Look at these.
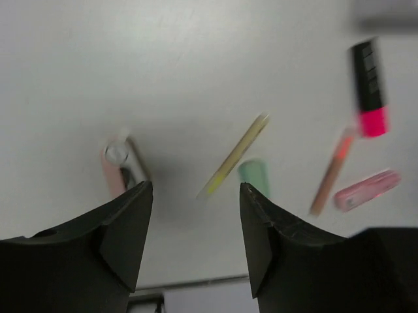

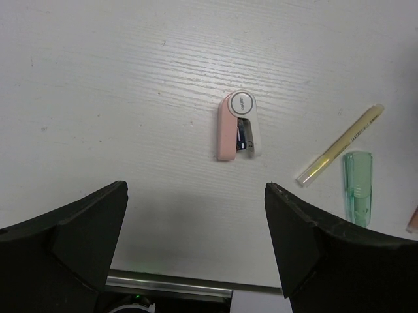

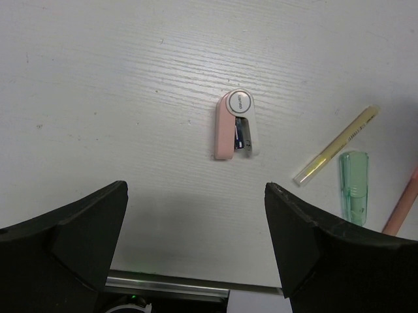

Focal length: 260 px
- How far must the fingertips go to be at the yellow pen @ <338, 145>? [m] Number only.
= 0.192
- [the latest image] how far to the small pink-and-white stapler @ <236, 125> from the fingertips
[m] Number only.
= 0.111
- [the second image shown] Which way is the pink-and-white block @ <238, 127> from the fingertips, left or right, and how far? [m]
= right: 0.037
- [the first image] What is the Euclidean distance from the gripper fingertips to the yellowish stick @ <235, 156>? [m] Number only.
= 0.140
